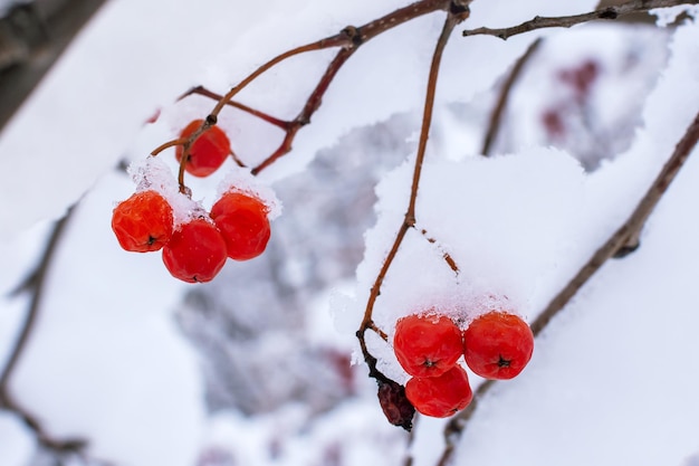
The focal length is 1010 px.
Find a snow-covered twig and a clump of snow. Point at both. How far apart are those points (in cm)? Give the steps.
Snow-covered twig: pixel (407, 226), depth ~ 13.6 cm
Clump of snow: pixel (471, 238), depth ~ 14.2 cm
Offset in the image plane ~ 1.0 cm
Depth offset = 14.2 - 13.6 = 0.6 cm
Total distance = sqrt(offset in the image plane**2 + depth offset**2) = sqrt(1.0**2 + 0.6**2) = 1.2 cm
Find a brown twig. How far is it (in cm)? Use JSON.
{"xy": [505, 97], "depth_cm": 20.2}
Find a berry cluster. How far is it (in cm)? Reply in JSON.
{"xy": [198, 225], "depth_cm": 13.4}
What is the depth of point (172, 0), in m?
0.14
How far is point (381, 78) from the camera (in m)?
0.16
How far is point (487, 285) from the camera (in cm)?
13.5
